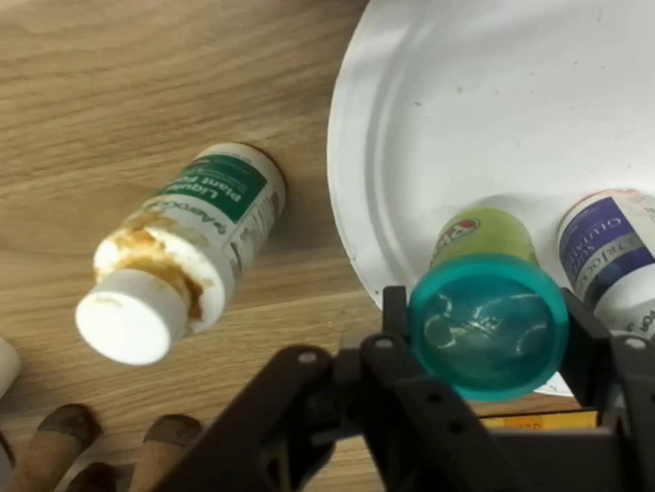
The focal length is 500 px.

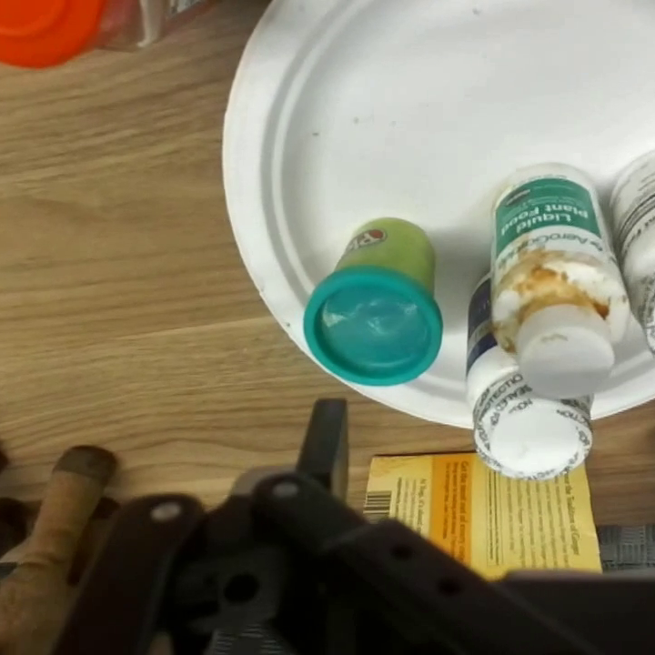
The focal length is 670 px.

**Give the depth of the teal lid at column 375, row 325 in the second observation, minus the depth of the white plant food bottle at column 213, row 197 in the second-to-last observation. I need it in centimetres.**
7.5 centimeters

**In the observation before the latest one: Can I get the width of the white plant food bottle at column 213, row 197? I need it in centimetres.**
4.1 centimeters

